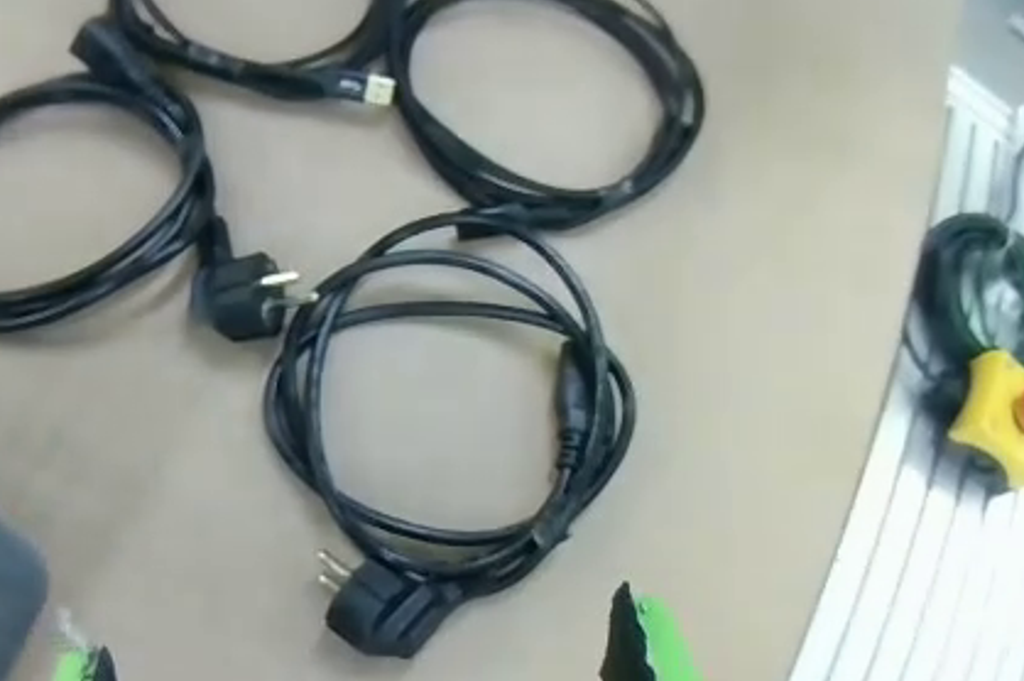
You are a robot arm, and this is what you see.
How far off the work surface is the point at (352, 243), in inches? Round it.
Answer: 0 in
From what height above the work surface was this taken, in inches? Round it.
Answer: 15 in
